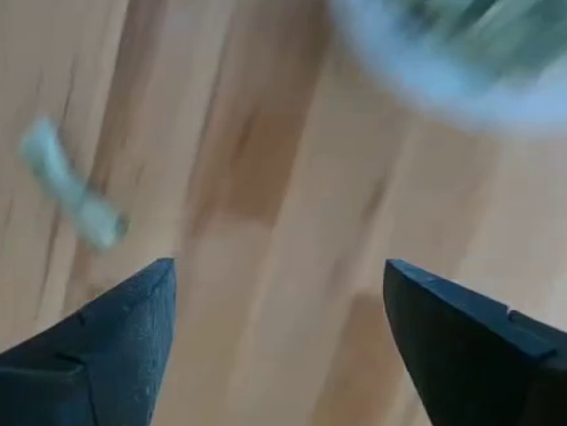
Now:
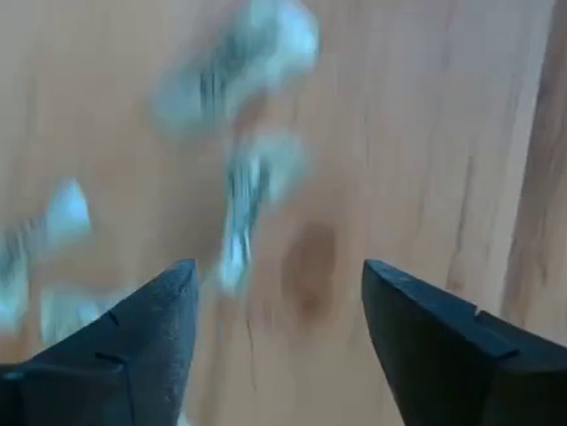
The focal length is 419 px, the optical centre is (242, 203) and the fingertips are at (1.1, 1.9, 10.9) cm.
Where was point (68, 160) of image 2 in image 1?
out of view
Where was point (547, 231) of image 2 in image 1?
[129, 105]
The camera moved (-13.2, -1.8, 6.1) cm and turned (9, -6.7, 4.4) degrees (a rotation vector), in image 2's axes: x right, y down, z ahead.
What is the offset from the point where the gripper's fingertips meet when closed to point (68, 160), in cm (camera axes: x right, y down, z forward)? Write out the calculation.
Same point in image 1: out of view, so can't triangulate
Depth by eye ≈ 15.4 cm
Right of the camera = (x − centre x) × depth ÷ focal length = (68 − 242) × 15.4 ÷ 419 = -6.4 cm
Down from the camera = (y − centre y) × depth ÷ focal length = (160 − 203) × 15.4 ÷ 419 = -1.6 cm
Offset = (right, down, depth) − fingertips = (-6.4, -1.6, 15.4) − (1.1, 1.9, 10.9) = (-7.5, -3.5, 4.5) cm
Between the fingers? no
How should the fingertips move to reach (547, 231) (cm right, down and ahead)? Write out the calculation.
Same point in image 1: (129, 105)
Lens distortion: small
With the camera's turn undone = (129, 105) rotated by (-9, 6.7, -4.4) degrees = (178, 181)
Disparity in x = 178 − 547 = -369 px
Pixels from centre = 178 − 242 = -64 px
Depth = (focal length × move right − pixels from centre × move ahead) ÷ disparity = (419 × (-13.2) − (-64) × 6.1) ÷ (-369) = (-5530.8 − (-390.4)) ÷ (-369) = -5140.4 ÷ (-369) = 13.9 cm
Right of the camera = (x − centre x) × depth ÷ focal length = (547 − 242) × 13.9 ÷ 419 = 10.1 cm
Down from the camera = (y − centre y) × depth ÷ focal length = (231 − 203) × 13.9 ÷ 419 = 0.9 cm
Offset = (right, down, depth) − fingertips = (10.1, 0.9, 13.9) − (1.1, 1.9, 10.9) = (9.0, -1.0, 3.0) cm
Between the fingers? no
